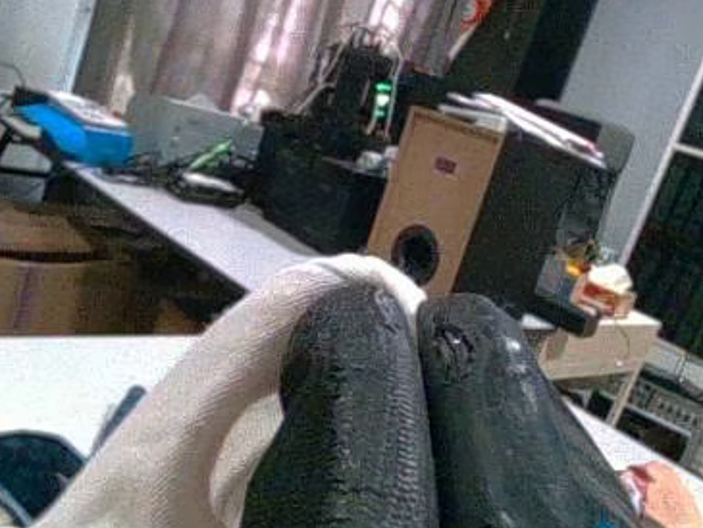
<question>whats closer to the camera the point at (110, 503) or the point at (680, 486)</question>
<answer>The point at (110, 503)</answer>
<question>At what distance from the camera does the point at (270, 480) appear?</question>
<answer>Around 2.6 in</answer>
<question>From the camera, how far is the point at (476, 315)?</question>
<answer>Around 3.4 in</answer>
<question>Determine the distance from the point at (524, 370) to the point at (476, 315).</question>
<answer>Around 0.4 in</answer>
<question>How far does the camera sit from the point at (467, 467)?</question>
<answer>Around 2.6 in</answer>
